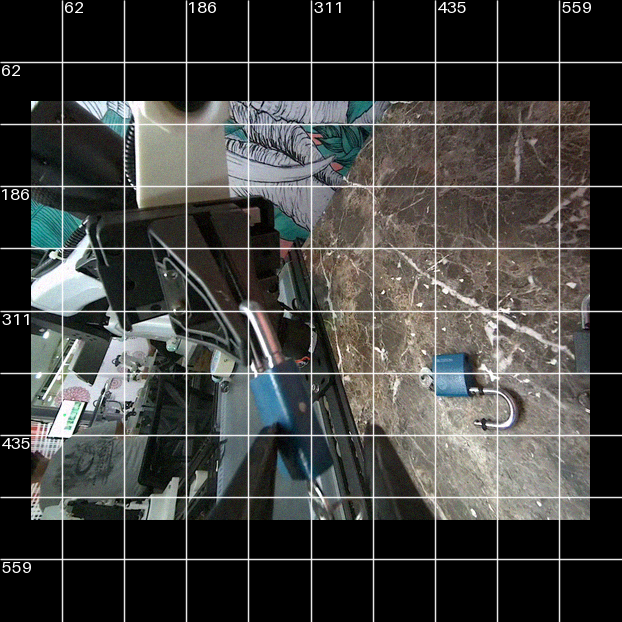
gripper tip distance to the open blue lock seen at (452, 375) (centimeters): 21.9
